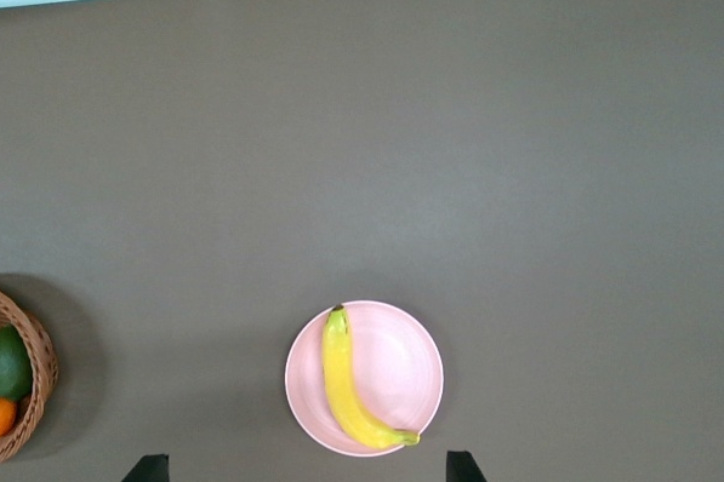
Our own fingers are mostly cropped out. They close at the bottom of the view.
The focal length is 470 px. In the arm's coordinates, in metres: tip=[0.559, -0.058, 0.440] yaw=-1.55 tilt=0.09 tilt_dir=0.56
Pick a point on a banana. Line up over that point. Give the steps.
Banana: pixel (353, 391)
Where the gripper would land: (342, 326)
Gap right in the image ≈ 0.012 m
Gap up in the image ≈ -0.082 m
Image right, in the arm's axes = (cos(yaw), sin(yaw)) = (cos(-1.55), sin(-1.55)) = (0.021, -1.000)
Image up, in the arm's axes = (-sin(yaw), cos(yaw)) = (1.000, 0.021)
Move = gap right * image right + gap up * image up = 0.012 * (0.021, -1.000) + (-0.082) * (1.000, 0.021) = (-0.082, -0.014) m
Target = tip + move = (0.559, -0.058) + (-0.082, -0.014) = (0.477, -0.072) m
Distance to move = sqrt((-0.082)^2 + (-0.014)^2) = 0.083 m
Lined up before moving (within 0.02 m)? 0.083 >= 0.02, so no
